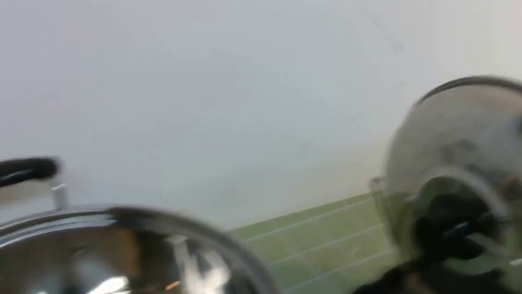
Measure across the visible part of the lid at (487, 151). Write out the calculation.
Actual span ~ 14.5 cm
Endpoints: (487, 78), (487, 269)
Span in pixels = 269 - 78 = 191 px
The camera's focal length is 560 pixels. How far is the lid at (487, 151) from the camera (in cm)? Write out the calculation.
Distance = focal length * actual span / span in pixels = 560 * 14.5 / 191 = 42.5 cm
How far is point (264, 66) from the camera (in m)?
0.531
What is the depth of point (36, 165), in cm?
42.5
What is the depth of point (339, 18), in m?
0.544
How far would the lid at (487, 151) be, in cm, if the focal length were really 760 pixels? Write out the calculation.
Distance = focal length * actual span / span in pixels = 760 * 14.5 / 191 = 57.7 cm
